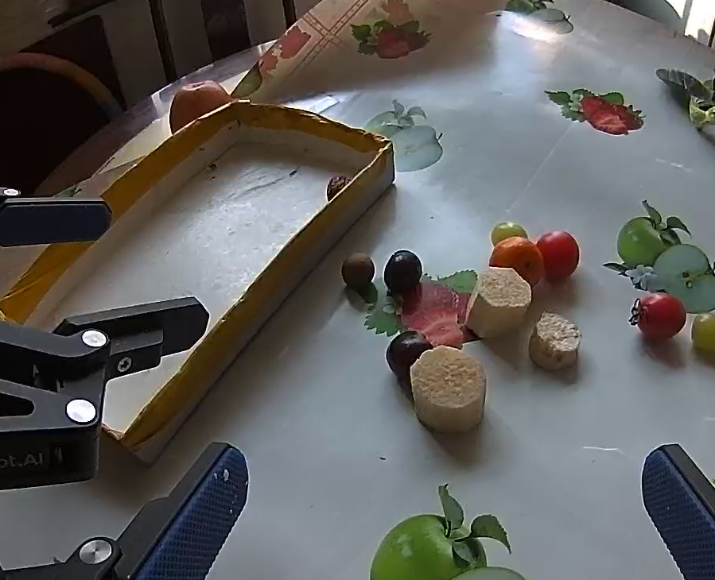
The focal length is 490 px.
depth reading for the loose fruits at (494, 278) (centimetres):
27.6
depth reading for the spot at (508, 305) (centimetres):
26.4
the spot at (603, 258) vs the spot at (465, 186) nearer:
spot at (603, 258)
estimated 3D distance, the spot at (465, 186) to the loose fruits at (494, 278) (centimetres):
13.0
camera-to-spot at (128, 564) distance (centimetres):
6.8
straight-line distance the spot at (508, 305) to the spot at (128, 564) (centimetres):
23.5
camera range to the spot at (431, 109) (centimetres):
44.1
